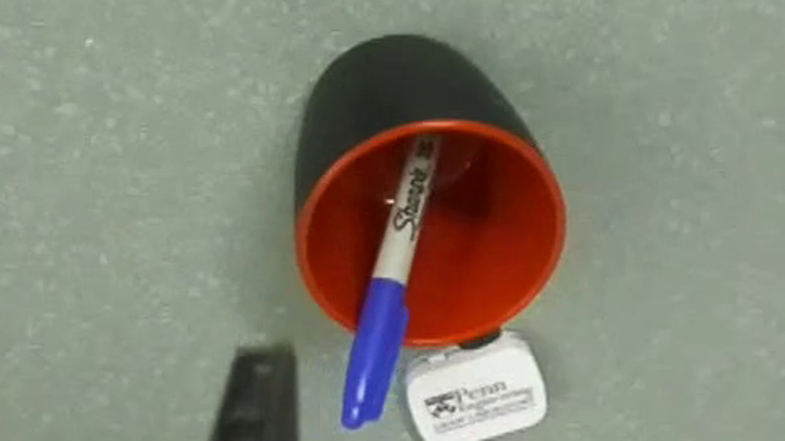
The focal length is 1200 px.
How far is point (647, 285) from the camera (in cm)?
52.3
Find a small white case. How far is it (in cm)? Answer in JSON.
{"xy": [477, 392], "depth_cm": 52.8}
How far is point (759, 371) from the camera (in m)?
0.558
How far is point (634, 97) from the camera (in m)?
0.469
